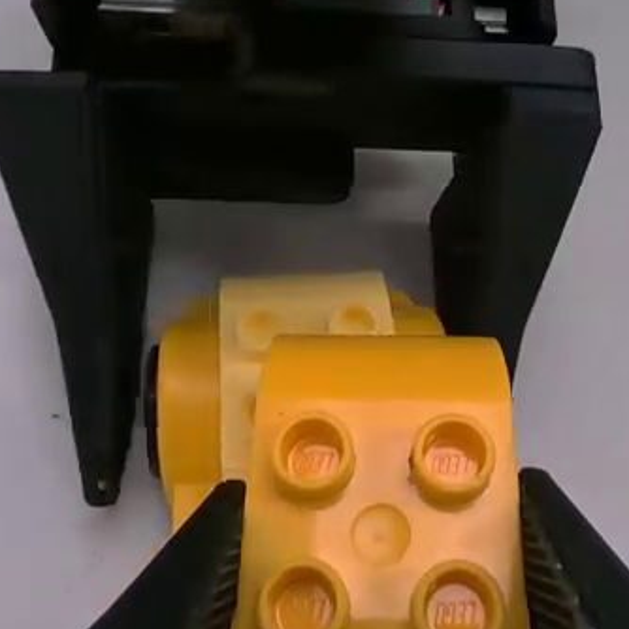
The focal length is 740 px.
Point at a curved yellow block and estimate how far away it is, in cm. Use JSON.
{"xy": [381, 535], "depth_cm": 7.9}
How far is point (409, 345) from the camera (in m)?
0.097
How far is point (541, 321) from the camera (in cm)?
19.0
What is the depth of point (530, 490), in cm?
8.6
